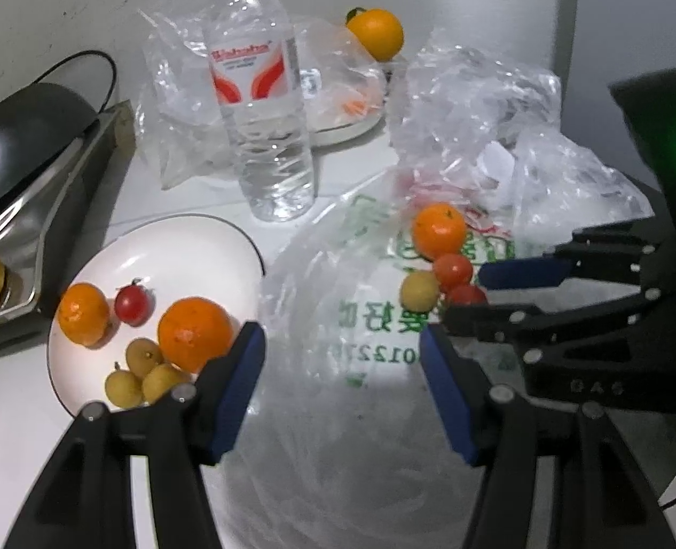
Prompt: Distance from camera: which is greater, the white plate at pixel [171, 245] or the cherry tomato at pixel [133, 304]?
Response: the white plate

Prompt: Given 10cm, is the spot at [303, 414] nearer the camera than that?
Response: no

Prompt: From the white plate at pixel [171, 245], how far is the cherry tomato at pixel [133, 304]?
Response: 0.063m

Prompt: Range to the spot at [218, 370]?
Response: 0.090m

